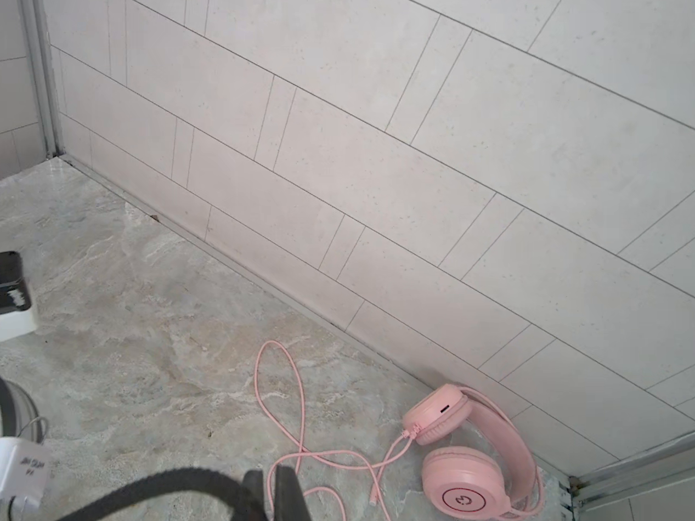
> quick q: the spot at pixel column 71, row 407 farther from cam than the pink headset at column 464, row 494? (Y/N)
N
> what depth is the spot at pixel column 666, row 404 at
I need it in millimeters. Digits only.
599
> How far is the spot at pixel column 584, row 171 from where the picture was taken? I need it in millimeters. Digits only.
488
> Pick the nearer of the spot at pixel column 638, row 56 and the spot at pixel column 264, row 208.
spot at pixel column 638, row 56
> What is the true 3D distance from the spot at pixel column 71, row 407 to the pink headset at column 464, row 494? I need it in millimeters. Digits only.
524
